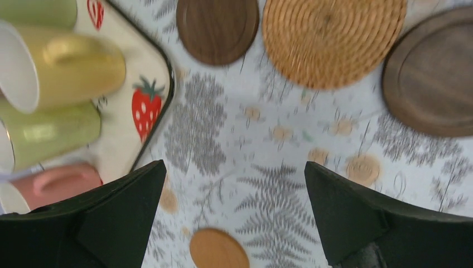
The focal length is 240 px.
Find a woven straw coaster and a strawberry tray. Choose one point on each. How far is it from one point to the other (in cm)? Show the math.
Woven straw coaster: pixel (329, 37), depth ≈ 19.2 cm
Strawberry tray: pixel (133, 108), depth ≈ 31.2 cm
Difference in the image plane ≈ 21.4 cm
Depth difference = 31.2 − 19.2 = 12.0 cm
Total distance = √(difference in the image plane² + depth difference²) = √(21.4² + 12.0²) = 24.5 cm
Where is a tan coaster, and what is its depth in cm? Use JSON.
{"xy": [217, 252], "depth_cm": 31.9}
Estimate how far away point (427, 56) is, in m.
0.170
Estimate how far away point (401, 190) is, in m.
0.204
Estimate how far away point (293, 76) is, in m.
0.213
